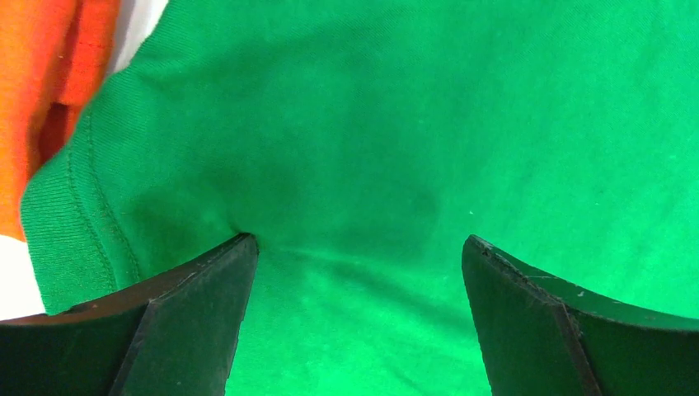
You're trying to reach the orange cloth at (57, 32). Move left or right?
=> Left, that's it.
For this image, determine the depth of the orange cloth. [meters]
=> Depth: 0.102 metres.
